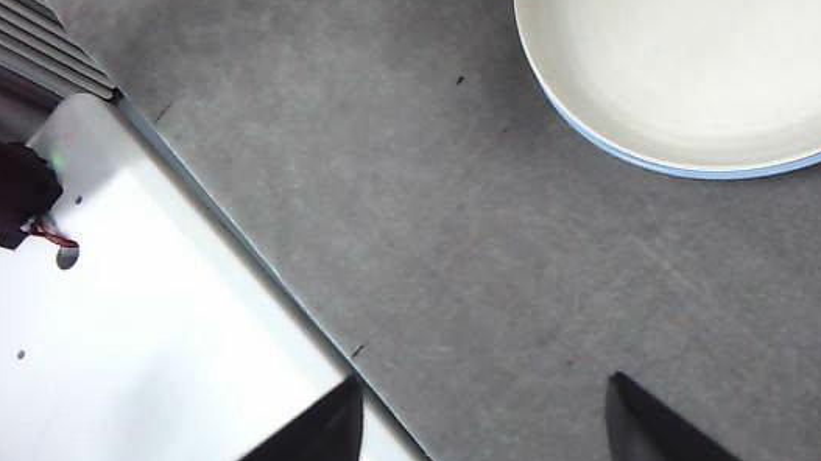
1. Going 400 millimetres along the direction the fingers point: short of the white plate at pixel (734, 17) still? (Y/N)
N
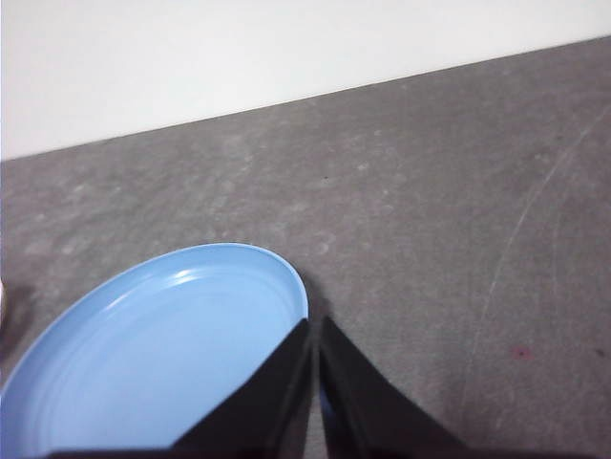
2. Going 90 millimetres along the direction the fingers point: short of the blue plate at pixel (143, 358) still? (Y/N)
Y
